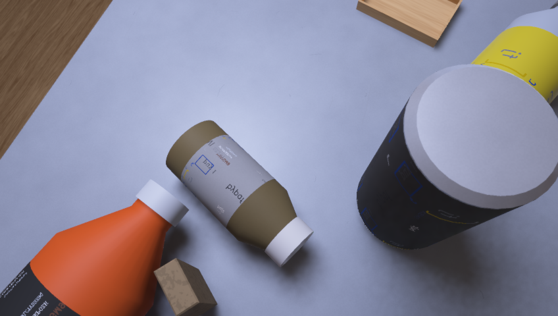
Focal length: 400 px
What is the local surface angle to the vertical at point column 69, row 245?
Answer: 53°.
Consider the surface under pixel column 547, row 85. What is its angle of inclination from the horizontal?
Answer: 39°.
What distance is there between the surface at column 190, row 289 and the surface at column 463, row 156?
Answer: 14.0 centimetres.
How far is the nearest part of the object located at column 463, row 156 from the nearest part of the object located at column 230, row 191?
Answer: 3.6 centimetres.
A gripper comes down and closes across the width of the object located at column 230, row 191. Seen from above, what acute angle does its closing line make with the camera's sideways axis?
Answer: 45°.
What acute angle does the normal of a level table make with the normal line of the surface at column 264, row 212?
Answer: 25°.
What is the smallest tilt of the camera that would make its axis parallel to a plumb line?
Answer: 21°.
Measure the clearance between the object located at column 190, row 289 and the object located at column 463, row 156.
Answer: 10.8 centimetres.
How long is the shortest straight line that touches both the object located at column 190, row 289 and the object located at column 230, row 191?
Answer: 3.0 centimetres.
